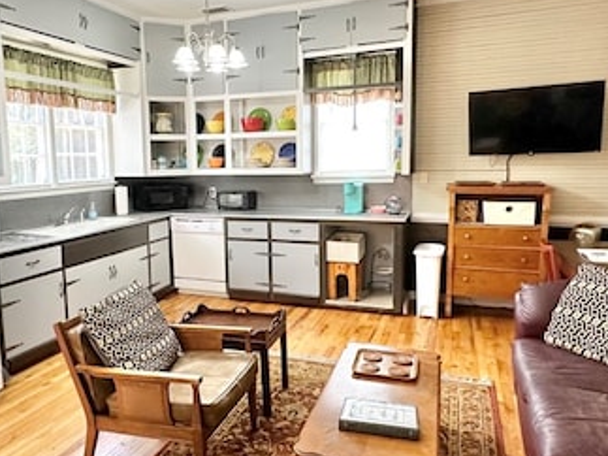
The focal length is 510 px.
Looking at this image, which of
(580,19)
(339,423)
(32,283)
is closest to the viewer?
(339,423)

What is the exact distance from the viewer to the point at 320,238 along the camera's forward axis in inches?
187

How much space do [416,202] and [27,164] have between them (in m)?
3.61

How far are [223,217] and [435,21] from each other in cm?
272

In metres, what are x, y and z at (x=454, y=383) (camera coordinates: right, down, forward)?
(0.93, 0.98, 3.38)

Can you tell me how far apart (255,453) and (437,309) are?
259 centimetres

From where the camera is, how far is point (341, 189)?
5277 mm

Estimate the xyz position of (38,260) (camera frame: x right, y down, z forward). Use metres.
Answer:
(-1.91, 0.23, 3.45)

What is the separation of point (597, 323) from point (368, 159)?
2825mm

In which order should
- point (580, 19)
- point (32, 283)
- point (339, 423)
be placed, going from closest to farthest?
point (339, 423)
point (32, 283)
point (580, 19)

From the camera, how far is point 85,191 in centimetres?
471

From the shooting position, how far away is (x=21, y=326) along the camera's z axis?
3350 millimetres

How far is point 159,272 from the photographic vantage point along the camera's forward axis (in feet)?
16.4

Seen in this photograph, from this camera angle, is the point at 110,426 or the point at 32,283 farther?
the point at 32,283

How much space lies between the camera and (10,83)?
12.5 ft

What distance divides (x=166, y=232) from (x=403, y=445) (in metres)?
3.74

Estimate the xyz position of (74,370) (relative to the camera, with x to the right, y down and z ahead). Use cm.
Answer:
(-101, 62, 213)

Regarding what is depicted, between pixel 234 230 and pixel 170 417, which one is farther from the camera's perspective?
pixel 234 230

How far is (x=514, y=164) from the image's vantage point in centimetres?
483

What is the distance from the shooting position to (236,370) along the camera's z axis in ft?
8.24

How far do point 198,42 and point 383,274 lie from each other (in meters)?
2.87

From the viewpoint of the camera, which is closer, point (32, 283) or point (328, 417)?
point (328, 417)

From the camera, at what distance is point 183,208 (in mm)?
5485
